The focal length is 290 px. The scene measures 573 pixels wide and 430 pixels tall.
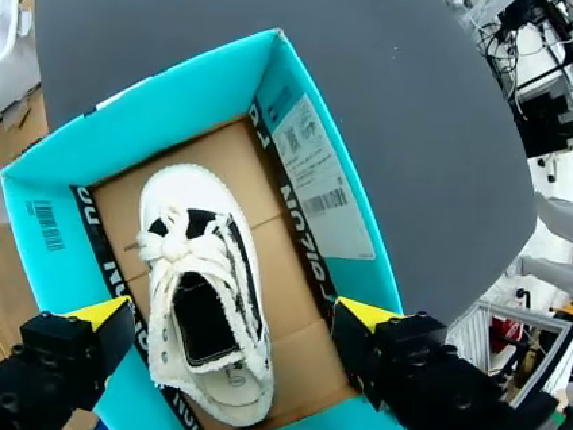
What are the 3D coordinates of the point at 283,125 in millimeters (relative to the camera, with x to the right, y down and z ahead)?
(-1, -69, 213)

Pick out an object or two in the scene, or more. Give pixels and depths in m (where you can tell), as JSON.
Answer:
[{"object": "knotted laces", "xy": [168, 237]}, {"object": "shoe", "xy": [192, 223]}, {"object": "shoebox", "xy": [57, 210], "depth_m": 0.175}]

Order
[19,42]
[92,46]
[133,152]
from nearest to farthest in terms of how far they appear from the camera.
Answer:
[133,152] → [92,46] → [19,42]

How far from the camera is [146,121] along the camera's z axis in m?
0.185

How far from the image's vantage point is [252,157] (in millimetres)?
292

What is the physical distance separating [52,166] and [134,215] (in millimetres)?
117

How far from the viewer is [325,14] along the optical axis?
0.319 m

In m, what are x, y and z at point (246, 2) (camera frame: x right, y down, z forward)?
(-0.040, -0.281, 0.299)

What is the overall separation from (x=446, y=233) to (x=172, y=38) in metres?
0.433

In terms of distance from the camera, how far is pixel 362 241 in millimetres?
180

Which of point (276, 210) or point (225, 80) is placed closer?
point (225, 80)

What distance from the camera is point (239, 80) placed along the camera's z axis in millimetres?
197

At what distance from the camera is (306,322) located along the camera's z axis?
30.2 cm

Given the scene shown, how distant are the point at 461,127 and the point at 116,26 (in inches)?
19.95

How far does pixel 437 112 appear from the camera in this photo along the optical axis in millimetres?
348

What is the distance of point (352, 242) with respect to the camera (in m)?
0.193

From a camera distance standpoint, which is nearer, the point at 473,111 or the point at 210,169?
the point at 210,169

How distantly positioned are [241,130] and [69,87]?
0.235 meters
